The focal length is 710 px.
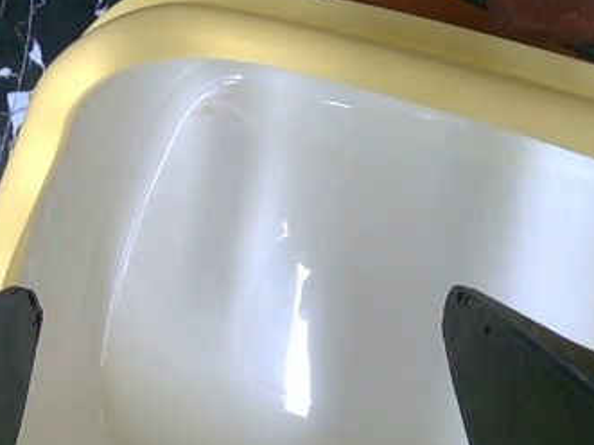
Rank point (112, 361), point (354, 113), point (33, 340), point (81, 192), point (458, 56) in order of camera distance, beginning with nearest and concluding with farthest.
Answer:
point (33, 340) < point (458, 56) < point (81, 192) < point (354, 113) < point (112, 361)

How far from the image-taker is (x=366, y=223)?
0.356m

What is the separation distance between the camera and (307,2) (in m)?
0.264

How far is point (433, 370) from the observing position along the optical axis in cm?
36.1

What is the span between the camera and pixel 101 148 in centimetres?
28.4

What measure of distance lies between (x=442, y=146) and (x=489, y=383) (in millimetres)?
236

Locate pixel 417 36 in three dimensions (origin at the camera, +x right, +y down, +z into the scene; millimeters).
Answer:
(43, -68, 258)

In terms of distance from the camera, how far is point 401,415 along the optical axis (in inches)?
14.34

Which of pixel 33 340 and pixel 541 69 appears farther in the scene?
pixel 541 69

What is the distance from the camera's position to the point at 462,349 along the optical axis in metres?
0.140

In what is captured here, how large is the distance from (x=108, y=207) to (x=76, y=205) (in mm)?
60

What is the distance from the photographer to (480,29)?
0.326 metres

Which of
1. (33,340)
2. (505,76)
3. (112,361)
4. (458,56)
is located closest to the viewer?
(33,340)

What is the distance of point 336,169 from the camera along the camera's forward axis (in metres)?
0.354

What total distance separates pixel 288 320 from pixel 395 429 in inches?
3.10

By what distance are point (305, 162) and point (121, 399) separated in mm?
161

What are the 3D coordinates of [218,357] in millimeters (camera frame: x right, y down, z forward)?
(-42, 71, 369)

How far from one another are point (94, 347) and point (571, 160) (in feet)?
0.843

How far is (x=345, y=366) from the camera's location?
364 mm

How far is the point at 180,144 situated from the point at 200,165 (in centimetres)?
1.5

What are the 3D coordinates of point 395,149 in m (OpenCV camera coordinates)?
(0.048, -0.036, 0.351)

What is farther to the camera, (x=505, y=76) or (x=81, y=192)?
(x=81, y=192)

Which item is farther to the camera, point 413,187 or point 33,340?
point 413,187
